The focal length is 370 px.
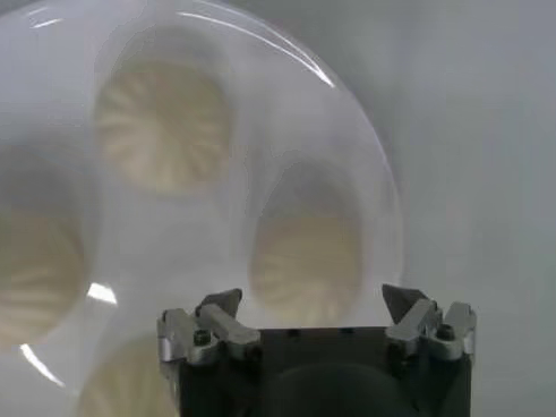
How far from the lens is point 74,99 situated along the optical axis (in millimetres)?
241

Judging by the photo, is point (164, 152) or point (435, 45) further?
point (435, 45)

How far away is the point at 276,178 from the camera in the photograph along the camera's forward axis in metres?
0.27

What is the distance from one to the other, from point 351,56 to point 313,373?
0.24m

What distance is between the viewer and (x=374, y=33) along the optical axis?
0.29m

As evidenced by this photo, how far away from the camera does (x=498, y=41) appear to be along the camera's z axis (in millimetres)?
308

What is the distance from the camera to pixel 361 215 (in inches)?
10.82

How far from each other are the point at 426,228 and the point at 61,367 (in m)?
0.28

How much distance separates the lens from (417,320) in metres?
0.16

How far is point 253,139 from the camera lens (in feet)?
0.87

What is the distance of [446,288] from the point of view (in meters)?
0.30

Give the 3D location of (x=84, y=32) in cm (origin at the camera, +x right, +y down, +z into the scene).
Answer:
(-11.6, -10.5, 23.2)

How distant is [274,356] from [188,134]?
0.17 m

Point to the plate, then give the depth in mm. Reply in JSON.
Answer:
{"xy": [382, 170], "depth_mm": 268}

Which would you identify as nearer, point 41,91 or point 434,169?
point 41,91

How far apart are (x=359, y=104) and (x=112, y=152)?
0.554 feet

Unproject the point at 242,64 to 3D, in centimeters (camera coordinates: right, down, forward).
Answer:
(-2.3, -9.7, 25.5)
